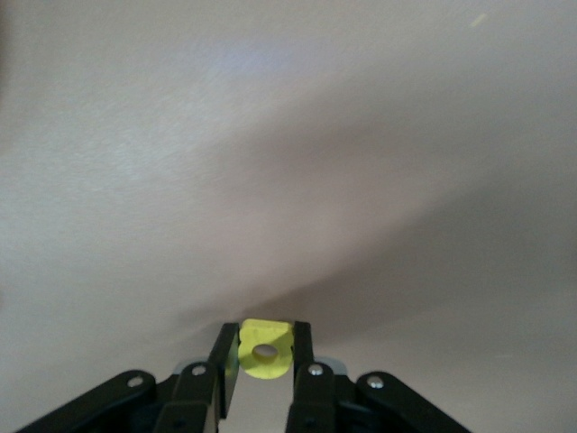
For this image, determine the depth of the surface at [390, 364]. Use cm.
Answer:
17
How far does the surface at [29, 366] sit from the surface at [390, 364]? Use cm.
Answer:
18
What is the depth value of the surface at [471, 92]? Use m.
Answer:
0.15
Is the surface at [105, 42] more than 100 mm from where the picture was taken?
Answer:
yes
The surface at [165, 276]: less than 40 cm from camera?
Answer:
yes
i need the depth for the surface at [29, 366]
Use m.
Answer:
0.18
